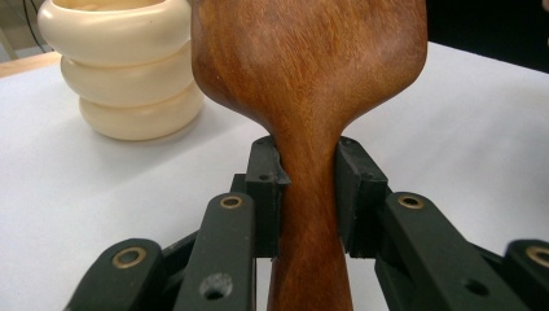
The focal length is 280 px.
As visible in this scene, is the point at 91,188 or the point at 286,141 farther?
the point at 91,188

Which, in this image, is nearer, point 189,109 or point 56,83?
point 189,109

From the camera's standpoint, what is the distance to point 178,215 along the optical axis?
0.186 meters

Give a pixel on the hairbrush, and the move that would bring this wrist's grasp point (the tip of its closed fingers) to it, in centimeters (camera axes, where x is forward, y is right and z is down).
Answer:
(311, 83), offset (-2.8, 0.1, -2.3)

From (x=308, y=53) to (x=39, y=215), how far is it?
7.99 inches

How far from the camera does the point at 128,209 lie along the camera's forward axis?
188 millimetres

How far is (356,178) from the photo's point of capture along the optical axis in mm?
74

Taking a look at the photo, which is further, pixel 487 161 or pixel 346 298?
pixel 487 161

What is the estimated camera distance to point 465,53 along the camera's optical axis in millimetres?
400

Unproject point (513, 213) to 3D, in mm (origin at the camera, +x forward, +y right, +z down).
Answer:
(196, 168, 40)

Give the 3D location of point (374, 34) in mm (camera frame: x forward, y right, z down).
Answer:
(85, 31, -37)

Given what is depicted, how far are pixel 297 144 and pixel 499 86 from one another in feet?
1.206

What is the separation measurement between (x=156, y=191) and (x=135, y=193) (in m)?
0.014

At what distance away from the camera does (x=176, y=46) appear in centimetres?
20.4

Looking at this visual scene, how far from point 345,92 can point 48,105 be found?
1.006 feet

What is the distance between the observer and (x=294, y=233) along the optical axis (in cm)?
8.4

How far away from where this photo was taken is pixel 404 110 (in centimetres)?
28.9

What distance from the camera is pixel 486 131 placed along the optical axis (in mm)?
265

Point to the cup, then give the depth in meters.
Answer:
(128, 71), 0.195 meters
